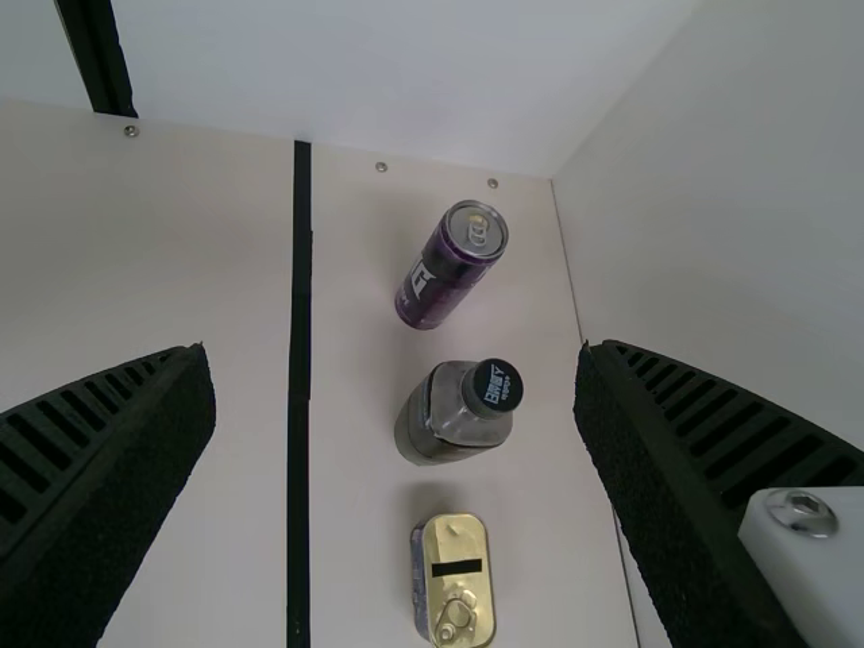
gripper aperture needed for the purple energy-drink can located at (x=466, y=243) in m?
0.05 metres
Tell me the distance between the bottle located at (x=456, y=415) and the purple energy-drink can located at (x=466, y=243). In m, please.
0.13 metres
